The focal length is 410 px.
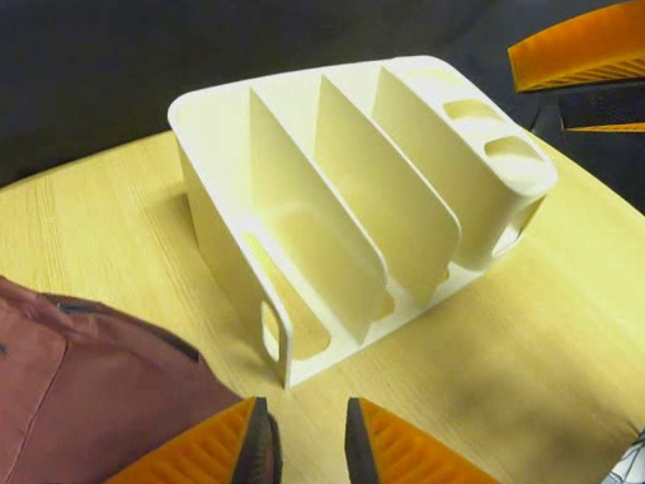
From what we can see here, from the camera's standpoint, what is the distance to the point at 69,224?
44.5 cm

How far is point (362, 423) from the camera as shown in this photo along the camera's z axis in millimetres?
119

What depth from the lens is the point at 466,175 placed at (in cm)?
38.9

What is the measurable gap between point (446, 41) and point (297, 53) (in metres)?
0.349

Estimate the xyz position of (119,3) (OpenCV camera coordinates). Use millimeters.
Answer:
(-222, -308, 340)

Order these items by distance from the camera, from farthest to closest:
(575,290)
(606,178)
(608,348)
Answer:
(606,178) → (575,290) → (608,348)

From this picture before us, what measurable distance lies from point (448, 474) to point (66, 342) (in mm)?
297

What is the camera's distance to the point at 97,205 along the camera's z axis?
0.472 metres

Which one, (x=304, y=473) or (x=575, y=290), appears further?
(x=575, y=290)

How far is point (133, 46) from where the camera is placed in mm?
406

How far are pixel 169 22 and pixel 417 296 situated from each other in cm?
46.3

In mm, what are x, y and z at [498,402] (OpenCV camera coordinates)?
(174, 176, 343)

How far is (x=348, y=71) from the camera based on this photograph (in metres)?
0.413

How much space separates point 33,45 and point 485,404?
25.40 inches

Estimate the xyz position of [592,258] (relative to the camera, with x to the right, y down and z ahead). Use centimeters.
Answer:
(38.4, 2.6, 48.5)

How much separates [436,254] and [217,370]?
0.232 metres

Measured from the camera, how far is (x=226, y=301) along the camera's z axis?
400 millimetres

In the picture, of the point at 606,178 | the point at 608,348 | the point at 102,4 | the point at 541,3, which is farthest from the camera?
the point at 606,178

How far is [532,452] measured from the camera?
30.6 centimetres

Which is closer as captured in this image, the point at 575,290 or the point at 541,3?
the point at 575,290

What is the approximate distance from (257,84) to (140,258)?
250 millimetres

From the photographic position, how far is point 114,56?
1.320 feet
